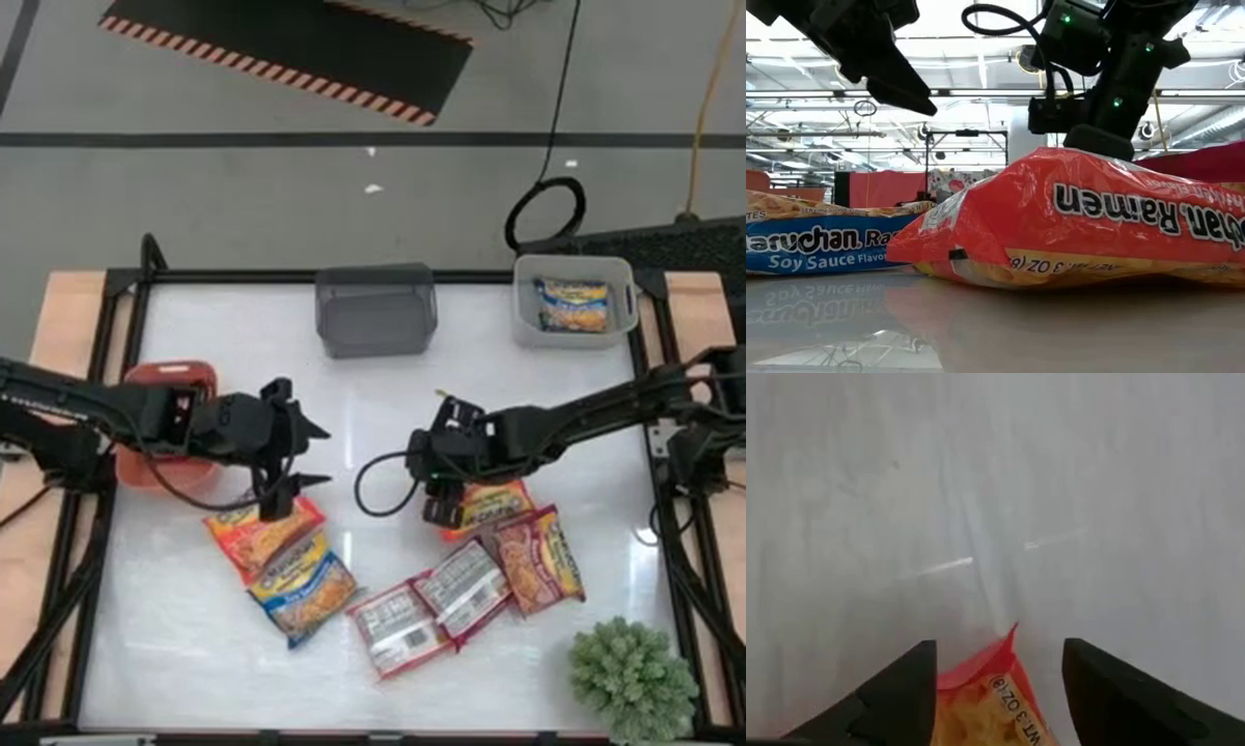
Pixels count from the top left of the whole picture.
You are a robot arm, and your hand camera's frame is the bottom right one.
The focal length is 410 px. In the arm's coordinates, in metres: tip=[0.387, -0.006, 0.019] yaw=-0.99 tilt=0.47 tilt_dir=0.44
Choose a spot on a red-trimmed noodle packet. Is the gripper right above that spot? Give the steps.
Red-trimmed noodle packet: pixel (995, 735)
Where the gripper would land: (995, 652)
Gap right in the image ≈ -0.001 m
Gap up in the image ≈ -0.021 m
Image right, in the arm's axes = (cos(yaw), sin(yaw)) = (cos(-0.99), sin(-0.99)) = (0.549, -0.836)
Image up, in the arm's axes = (-sin(yaw), cos(yaw)) = (0.836, 0.549)
Move = gap right × image right + gap up × image up = -0.001 × (0.549, -0.836) + (-0.021) × (0.836, 0.549) = (-0.018, -0.011) m
New position = tip + move = (0.387, -0.006) + (-0.018, -0.011) = (0.369, -0.017) m
Length of the move = √((-0.018)² + (-0.011)²) = 0.021 m
Lined up (within 0.02 m)? 0.021 ≥ 0.02, so no
